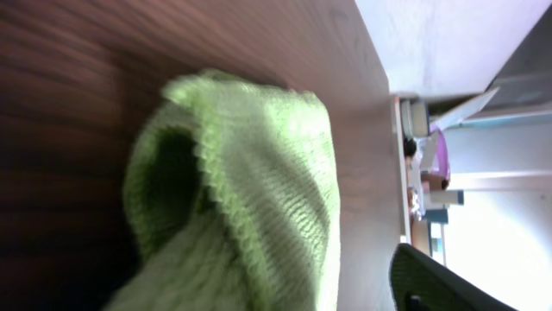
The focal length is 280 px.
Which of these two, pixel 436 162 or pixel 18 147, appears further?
pixel 436 162

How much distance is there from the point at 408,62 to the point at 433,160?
66.9 centimetres

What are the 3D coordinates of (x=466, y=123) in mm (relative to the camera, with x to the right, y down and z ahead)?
(1492, -256, 2204)

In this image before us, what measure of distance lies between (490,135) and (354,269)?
2.742 metres

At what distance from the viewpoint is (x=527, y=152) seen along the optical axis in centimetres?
235.1

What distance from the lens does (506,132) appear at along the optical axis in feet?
7.811

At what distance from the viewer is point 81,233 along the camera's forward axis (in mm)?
76

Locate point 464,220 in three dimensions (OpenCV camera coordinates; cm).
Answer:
(184.0, 63.6, 274.2)

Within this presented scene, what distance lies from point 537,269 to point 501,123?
1.393m

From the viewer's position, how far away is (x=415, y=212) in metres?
1.223

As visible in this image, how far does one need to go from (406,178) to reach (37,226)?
1.301 m

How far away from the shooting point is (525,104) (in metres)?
1.773

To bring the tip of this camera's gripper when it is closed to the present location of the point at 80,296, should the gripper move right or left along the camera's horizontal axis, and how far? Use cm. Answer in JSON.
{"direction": "left", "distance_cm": 4.0}

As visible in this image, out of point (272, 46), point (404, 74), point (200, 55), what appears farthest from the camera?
point (404, 74)

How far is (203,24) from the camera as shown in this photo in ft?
0.417

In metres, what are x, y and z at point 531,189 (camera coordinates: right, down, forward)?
(2.307, 0.303, 2.521)

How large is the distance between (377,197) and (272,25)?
0.439 meters

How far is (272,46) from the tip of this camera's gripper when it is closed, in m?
0.142

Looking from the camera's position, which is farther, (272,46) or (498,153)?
(498,153)

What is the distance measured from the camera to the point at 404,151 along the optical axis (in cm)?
126.6

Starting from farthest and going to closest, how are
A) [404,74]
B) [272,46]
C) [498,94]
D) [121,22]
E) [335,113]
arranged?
[498,94] → [404,74] → [335,113] → [272,46] → [121,22]

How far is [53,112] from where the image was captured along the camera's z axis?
7.2 centimetres

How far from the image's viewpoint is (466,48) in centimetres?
79.2

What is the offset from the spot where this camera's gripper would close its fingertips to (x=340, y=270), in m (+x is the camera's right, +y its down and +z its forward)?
(0.065, 0.084, 0.193)

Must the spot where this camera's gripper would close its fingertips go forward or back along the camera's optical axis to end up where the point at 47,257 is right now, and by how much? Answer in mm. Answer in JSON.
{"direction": "back", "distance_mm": 27}

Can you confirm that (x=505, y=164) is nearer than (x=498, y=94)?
No
